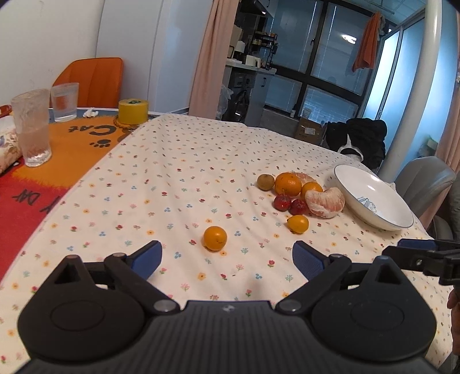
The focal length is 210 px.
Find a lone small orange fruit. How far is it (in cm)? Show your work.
Position in the image: (215, 237)
Edges: (208, 250), (220, 227)
Size in the image = sqrt((220 - 208)^2 + (250 - 227)^2) = 26 px
Real size ≈ 2.8 cm
Distance = focal length * real size / size in the image = 210 * 2.8 / 26 = 22.6 cm
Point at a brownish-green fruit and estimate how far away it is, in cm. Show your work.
Position in the image: (265, 181)
Edges: (257, 181), (274, 183)
Size in the image = sqrt((274 - 257)^2 + (183 - 181)^2) = 17 px
Real size ≈ 2.7 cm
Distance = focal length * real size / size in the image = 210 * 2.7 / 17 = 33.4 cm
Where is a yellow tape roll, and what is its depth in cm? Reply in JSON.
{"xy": [133, 111], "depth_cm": 45.1}
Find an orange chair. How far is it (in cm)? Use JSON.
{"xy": [92, 80], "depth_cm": 82.2}
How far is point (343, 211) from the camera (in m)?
0.337
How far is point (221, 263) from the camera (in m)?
0.210
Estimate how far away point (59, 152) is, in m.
0.308
